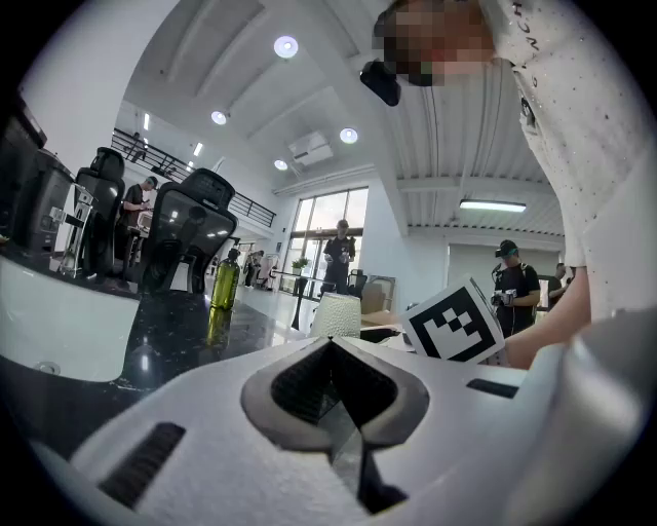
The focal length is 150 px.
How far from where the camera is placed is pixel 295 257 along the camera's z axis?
5171mm

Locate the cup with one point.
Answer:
(336,314)

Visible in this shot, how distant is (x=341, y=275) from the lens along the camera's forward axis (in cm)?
199.8
